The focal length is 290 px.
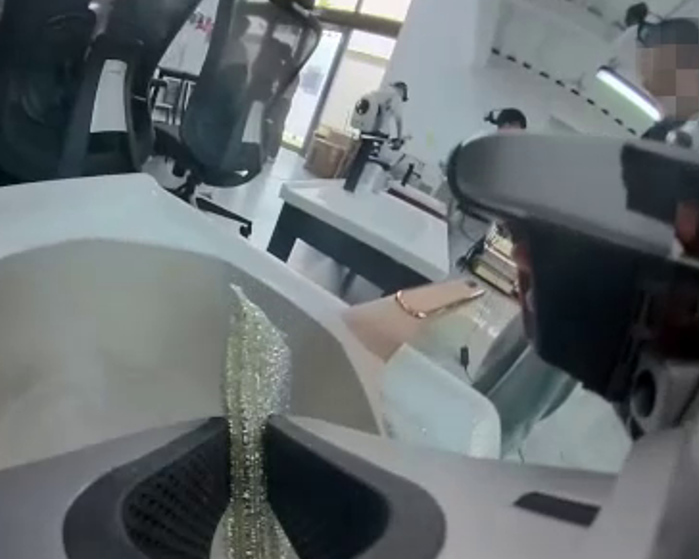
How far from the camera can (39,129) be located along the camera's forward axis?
0.979 feet

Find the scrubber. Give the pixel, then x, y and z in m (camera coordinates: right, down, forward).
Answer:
[256, 356], at (-0.034, 0.029, 0.102)

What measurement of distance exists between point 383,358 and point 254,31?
100.9 centimetres

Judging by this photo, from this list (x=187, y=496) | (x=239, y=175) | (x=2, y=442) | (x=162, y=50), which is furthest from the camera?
(x=239, y=175)

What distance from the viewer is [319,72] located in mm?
4266

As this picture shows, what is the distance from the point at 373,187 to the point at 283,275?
0.873m

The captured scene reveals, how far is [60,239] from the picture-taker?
0.148 metres

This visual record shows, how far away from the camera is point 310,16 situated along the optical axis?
2.676 feet

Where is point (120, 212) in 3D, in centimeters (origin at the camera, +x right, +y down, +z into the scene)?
(-22.5, -7.2, 22.5)

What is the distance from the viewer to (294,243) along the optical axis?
0.696 m

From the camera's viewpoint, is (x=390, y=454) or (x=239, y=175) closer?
(x=390, y=454)

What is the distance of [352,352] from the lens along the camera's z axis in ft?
0.616

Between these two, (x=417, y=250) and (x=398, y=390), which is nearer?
(x=398, y=390)

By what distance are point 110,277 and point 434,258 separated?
607 mm

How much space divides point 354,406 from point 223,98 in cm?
100.4

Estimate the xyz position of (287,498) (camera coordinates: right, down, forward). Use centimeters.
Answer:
(-1.6, 7.6, 8.4)

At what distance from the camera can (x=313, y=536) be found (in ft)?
0.246

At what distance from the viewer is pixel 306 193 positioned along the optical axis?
666mm
